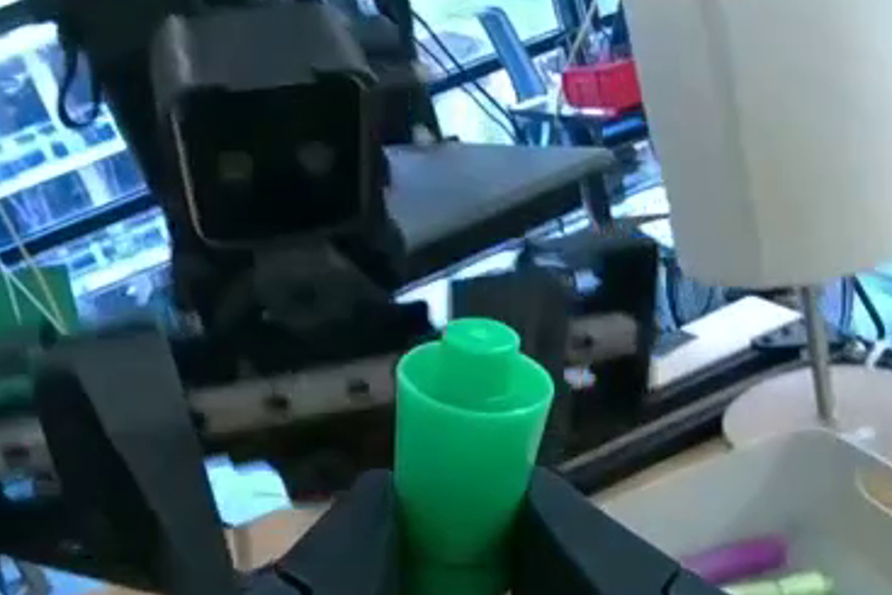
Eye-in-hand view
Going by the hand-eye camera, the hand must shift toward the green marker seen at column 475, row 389 up.
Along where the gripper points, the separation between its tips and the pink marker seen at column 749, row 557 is 0.310 meters.
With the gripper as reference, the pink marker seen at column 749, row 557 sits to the right.
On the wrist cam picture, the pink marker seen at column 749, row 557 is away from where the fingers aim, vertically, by 0.222 meters down.
